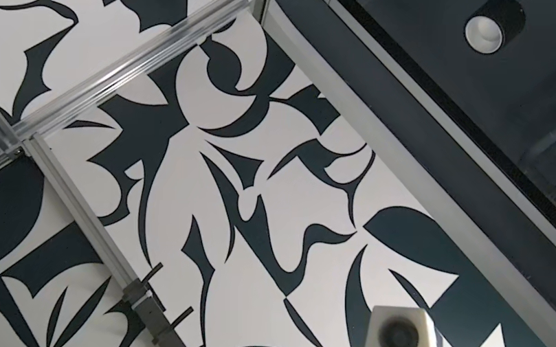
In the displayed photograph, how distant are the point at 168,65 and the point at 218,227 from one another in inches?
12.62

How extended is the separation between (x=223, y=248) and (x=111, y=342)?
0.224 metres

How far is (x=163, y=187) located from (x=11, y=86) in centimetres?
28.7

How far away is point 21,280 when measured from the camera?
70.2 cm

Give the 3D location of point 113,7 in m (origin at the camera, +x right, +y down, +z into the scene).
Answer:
(-0.266, -0.250, 0.711)

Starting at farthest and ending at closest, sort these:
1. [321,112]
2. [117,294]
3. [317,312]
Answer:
[321,112] > [317,312] > [117,294]

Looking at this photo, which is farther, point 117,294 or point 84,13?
point 117,294

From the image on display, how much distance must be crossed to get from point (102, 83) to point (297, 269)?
0.470 m

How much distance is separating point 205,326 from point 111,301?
15.4cm

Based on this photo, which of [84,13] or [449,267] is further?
[449,267]

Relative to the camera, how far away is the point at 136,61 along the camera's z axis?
0.843m

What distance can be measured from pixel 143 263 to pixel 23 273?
190mm

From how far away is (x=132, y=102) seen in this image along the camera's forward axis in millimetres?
842

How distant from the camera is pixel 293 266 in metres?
0.797

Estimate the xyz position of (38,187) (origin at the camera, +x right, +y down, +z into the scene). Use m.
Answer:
(-0.415, 0.022, 0.756)

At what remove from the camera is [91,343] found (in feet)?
2.275

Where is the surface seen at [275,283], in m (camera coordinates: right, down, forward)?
(-0.007, 0.171, 0.782)

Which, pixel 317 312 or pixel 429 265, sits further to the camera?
pixel 429 265

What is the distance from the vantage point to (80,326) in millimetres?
698

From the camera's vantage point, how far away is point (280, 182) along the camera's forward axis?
84.4 centimetres

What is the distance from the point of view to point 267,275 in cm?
78.3

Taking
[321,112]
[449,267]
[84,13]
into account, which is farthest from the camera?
[321,112]

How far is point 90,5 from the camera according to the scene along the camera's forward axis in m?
0.669
